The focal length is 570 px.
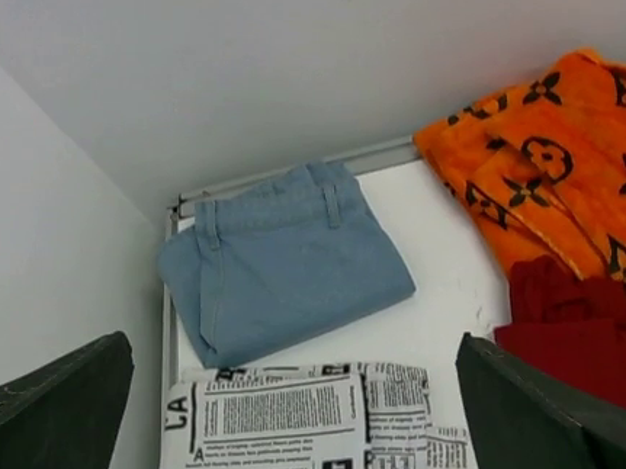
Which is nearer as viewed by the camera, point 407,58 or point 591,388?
point 591,388

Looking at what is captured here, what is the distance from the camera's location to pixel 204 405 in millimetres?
585

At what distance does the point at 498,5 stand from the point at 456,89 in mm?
115

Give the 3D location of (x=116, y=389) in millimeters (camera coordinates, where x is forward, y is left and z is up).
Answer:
(138, 48, -38)

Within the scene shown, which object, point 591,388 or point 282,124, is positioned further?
point 282,124

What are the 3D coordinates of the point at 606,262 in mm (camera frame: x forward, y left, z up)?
(552, -288, -27)

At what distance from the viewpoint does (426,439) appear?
0.535m

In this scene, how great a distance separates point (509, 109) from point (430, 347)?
287 millimetres

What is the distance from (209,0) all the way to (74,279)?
1.127 ft

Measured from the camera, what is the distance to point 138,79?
2.178ft

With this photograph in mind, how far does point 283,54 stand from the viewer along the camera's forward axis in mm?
655

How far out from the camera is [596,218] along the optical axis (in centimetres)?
56.7

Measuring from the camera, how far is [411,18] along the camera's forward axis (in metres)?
0.631

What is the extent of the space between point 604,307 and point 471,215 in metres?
0.172

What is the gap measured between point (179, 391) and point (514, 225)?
1.310 feet

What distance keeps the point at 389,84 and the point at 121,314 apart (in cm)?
44.5

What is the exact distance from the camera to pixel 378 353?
60.7 centimetres

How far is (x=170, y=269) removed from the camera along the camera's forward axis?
70.1 cm

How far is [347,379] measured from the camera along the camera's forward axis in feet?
1.802

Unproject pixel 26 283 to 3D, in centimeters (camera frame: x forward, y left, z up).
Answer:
(58.2, 29.4, -5.1)
